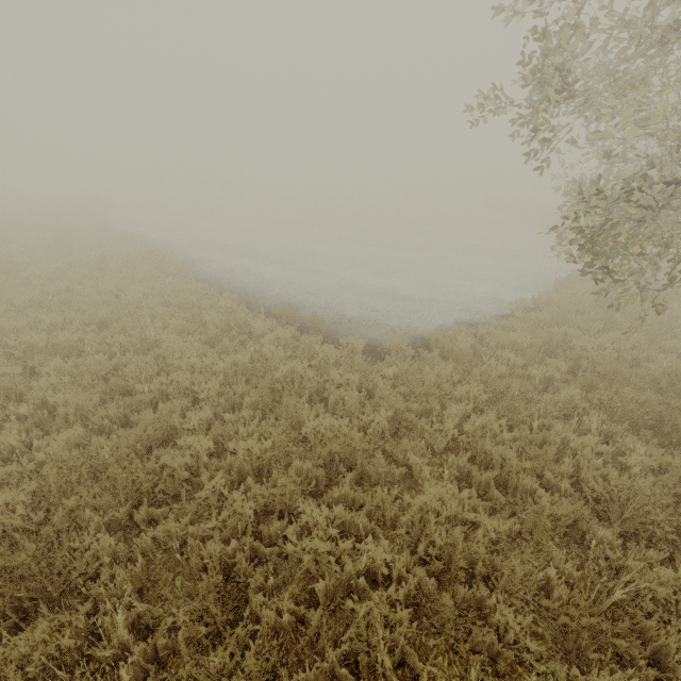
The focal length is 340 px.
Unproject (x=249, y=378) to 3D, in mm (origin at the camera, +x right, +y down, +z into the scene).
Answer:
(-1760, 731, 6586)

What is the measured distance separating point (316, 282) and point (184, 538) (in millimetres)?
10120

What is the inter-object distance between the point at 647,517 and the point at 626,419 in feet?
7.31

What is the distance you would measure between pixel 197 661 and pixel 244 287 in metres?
10.1

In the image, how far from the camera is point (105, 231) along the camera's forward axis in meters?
17.1

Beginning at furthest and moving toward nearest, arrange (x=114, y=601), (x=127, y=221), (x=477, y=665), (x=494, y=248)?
(x=127, y=221), (x=494, y=248), (x=114, y=601), (x=477, y=665)

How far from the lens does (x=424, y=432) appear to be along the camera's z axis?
5.01 m

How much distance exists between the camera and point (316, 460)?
14.6 ft

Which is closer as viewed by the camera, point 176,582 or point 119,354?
point 176,582

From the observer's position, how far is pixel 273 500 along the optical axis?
13.1 feet

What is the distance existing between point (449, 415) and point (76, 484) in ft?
16.0

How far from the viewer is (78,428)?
466cm

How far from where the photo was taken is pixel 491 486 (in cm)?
429

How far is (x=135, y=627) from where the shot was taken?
117 inches

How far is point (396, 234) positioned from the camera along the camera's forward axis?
2550 cm

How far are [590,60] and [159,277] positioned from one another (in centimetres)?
1232

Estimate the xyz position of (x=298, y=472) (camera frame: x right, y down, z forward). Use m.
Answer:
(-0.53, 1.66, 4.28)

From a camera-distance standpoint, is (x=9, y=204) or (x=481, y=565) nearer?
(x=481, y=565)

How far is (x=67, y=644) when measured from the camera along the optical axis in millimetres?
2533

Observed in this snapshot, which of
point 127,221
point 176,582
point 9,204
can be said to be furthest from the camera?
point 9,204

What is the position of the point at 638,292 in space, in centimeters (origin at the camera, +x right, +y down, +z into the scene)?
(544, -88, 620)

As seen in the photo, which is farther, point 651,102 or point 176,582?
point 651,102
